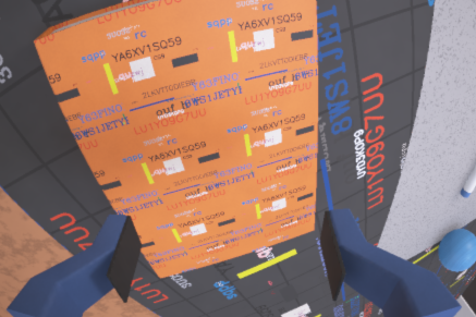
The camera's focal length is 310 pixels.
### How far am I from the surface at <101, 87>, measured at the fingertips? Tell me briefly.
Distance from the fingertips to the surface at <101, 87>: 3.0 in.

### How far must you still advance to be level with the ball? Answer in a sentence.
In the gripper's forward direction, the gap from the tips to the ball measures 5.4 in.

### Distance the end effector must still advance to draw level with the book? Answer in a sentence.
The approach-axis offset between the TCP and the book is 1.8 in.

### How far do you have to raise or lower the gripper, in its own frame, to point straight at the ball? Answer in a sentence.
The up/down offset of the ball from the tool axis, in the end effector's frame, is 9.4 in down.

